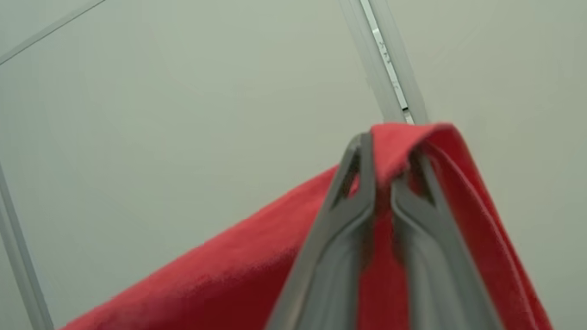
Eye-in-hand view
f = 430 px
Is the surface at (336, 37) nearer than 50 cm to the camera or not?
no
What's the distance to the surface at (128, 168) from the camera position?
By my estimate, the surface at (128, 168) is 99.0 cm from the camera.
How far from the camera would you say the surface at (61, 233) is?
The surface at (61, 233) lies at roughly 109.7 cm from the camera.
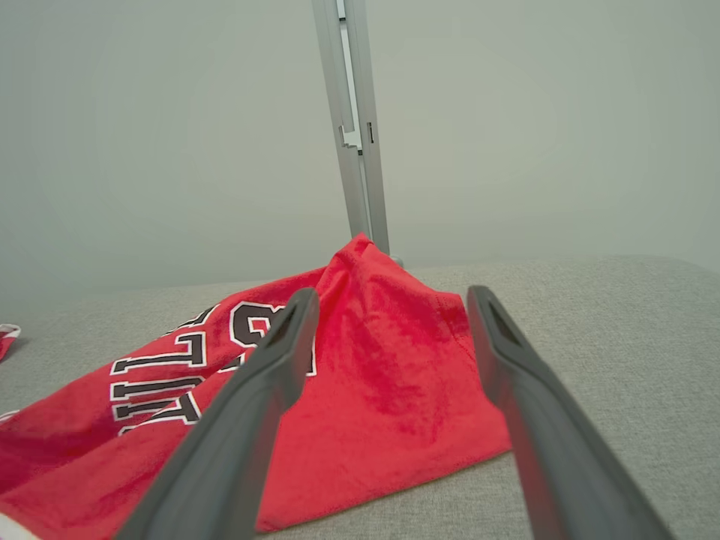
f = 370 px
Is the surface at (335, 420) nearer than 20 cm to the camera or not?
no
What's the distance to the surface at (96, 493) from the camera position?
By my estimate, the surface at (96, 493) is 21.9 cm from the camera.
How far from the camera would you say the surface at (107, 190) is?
The surface at (107, 190) lies at roughly 74.2 cm from the camera.
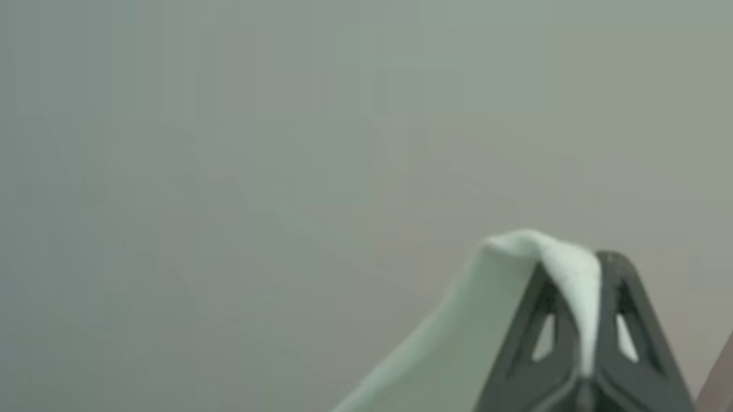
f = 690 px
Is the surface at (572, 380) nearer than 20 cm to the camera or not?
yes
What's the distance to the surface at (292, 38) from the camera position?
By my estimate, the surface at (292, 38) is 38.9 cm from the camera.
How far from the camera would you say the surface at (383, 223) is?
The surface at (383, 223) lies at roughly 42.0 cm from the camera.
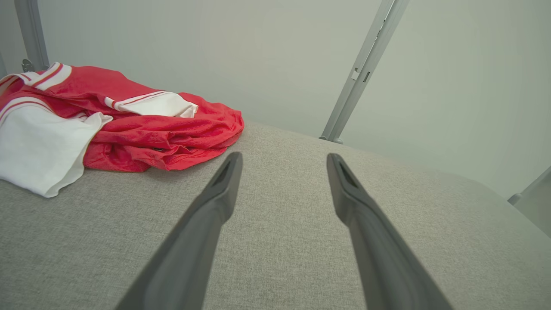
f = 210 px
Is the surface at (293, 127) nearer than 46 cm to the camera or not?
no
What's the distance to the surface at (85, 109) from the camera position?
By my estimate, the surface at (85, 109) is 25.5 cm from the camera.
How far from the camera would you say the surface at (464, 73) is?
The surface at (464, 73) lies at roughly 67.3 cm from the camera.
